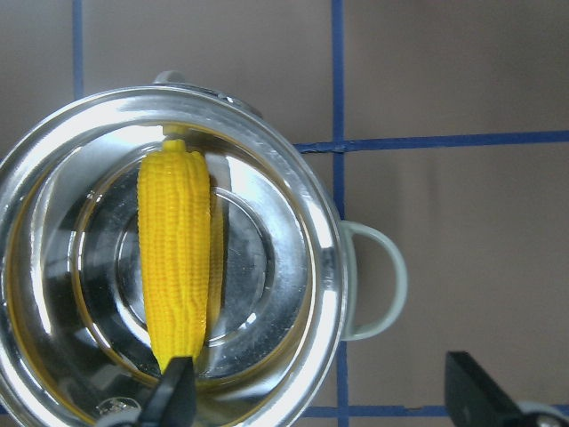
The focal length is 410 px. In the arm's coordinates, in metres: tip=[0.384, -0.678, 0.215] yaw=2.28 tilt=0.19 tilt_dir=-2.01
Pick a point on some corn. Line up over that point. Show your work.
Corn: pixel (174, 236)
Going straight down, the gripper lands at: (319, 322)
Offset right in the picture ≈ -0.101 m
Offset up in the picture ≈ 0.053 m
Picture right, in the arm's axes = (cos(yaw), sin(yaw)) = (cos(2.28), sin(2.28)) = (-0.651, 0.759)
Picture up, in the arm's axes = (-sin(yaw), cos(yaw)) = (-0.759, -0.651)
Move = offset right × picture right + offset up × picture up = -0.101 × (-0.651, 0.759) + 0.053 × (-0.759, -0.651) = (0.026, -0.111) m
New position = tip + move = (0.384, -0.678) + (0.026, -0.111) = (0.410, -0.789) m
Length of the move = √(0.026² + (-0.111)²) = 0.114 m
Lined up before moving (within 0.02 m)? 0.114 ≥ 0.02, so no
